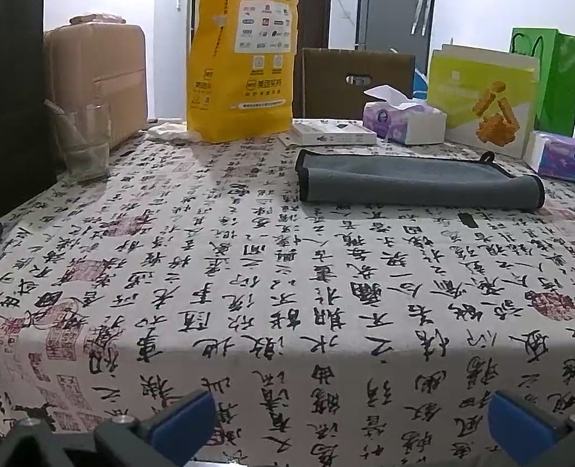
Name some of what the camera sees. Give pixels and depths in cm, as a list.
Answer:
- tissue boxes (404, 119): 70.7 cm

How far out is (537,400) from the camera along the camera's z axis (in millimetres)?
243

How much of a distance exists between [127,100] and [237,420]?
68.0 cm

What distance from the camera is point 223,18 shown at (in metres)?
0.660

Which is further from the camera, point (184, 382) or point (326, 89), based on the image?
point (326, 89)

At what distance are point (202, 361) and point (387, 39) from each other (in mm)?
3330

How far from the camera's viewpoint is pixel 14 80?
0.452 metres

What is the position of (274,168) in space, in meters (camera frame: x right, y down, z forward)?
(-0.020, -0.089, 0.584)

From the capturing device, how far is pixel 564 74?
0.669 meters

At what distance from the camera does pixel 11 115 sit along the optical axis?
0.463m

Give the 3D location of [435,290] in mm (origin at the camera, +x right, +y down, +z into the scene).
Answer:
(107, 40, 298)

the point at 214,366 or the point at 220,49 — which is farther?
the point at 220,49

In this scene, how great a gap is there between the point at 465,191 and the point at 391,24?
306.1 cm

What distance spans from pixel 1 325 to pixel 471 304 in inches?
13.61

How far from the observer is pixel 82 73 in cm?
57.4

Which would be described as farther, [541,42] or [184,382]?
[541,42]

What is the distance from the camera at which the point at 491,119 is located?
71.1cm

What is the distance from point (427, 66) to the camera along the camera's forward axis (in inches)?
120.20
